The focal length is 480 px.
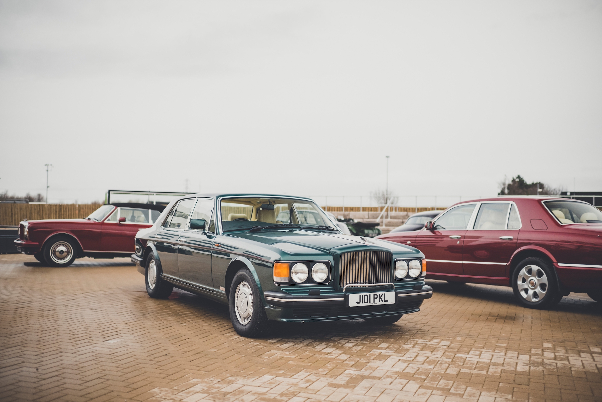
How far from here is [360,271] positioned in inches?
198

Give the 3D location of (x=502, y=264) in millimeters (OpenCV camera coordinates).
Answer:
(3186, 1002, 7531)

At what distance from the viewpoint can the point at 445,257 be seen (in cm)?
853

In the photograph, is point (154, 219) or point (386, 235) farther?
point (154, 219)

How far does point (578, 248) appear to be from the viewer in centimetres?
652

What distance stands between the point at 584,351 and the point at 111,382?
4.57 m

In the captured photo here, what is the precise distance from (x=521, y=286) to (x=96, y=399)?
6.20 meters

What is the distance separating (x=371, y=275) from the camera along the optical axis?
16.7 ft

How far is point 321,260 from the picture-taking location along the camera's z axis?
487cm

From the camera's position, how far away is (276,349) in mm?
4828

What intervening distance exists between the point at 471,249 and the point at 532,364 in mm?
3782

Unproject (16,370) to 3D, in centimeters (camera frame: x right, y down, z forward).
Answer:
(-242, 144, 404)

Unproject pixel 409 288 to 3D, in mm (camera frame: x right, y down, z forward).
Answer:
(1243, 1002, 5438)

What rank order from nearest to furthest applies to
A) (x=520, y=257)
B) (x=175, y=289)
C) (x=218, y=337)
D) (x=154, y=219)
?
(x=218, y=337) → (x=520, y=257) → (x=175, y=289) → (x=154, y=219)

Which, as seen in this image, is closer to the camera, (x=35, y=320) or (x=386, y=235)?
(x=35, y=320)

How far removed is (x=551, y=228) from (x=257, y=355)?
4.88 meters

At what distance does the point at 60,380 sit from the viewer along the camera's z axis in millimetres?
3824

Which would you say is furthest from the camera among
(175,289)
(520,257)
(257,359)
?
(175,289)

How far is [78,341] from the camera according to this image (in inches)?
199

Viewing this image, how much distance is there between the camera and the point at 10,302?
716cm

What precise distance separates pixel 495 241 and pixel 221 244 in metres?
4.53

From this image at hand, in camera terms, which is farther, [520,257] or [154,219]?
[154,219]

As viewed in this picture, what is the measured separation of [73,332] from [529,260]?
248 inches
